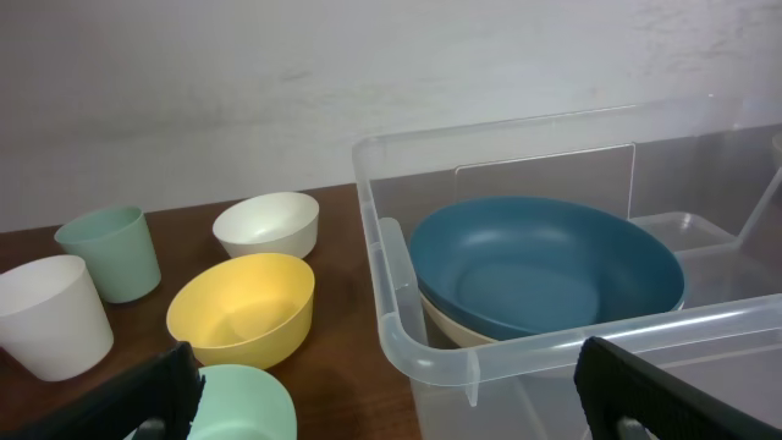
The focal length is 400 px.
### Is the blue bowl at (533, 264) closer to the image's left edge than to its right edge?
No

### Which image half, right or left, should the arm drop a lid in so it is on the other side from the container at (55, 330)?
Right

